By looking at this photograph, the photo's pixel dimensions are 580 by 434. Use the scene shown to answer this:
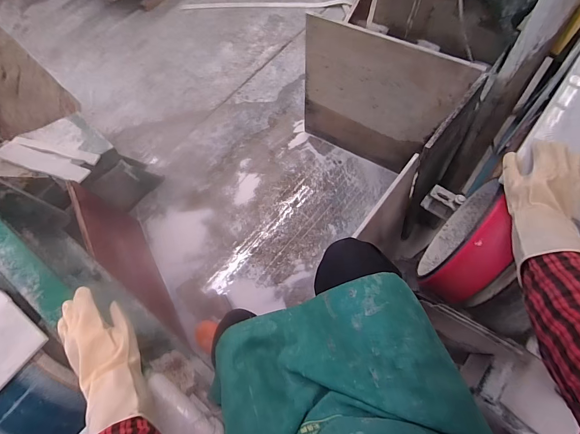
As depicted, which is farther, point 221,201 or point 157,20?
point 157,20

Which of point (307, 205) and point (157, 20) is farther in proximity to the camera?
point (157, 20)

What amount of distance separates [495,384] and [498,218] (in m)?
0.425

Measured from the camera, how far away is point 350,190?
1.369 m

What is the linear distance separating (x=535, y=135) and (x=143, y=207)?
1394 millimetres

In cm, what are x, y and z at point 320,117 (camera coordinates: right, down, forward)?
(14.1, -45.7, 136.3)

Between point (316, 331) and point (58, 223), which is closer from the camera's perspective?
point (316, 331)

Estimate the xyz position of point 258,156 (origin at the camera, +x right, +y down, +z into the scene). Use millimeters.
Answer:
(-154, -295, 1444)

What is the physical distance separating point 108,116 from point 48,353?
1419 mm

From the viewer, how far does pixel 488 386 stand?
65.6cm

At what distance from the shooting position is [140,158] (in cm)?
147.2

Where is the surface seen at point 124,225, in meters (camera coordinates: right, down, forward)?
(-0.630, 0.033, 1.127)

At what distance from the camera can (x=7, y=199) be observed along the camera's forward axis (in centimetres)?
65.4

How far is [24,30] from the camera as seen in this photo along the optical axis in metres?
1.739

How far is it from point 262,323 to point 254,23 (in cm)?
176.4

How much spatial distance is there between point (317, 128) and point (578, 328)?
1.271 meters

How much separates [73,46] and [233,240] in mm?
1531

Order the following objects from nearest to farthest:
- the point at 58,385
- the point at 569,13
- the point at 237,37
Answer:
the point at 58,385
the point at 569,13
the point at 237,37

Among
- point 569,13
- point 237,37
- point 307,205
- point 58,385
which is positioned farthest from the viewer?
point 237,37

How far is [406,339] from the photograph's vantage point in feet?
1.449

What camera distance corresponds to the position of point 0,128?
107.3cm

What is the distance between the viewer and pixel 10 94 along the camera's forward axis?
1158mm

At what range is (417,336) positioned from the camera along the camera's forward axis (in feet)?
1.476
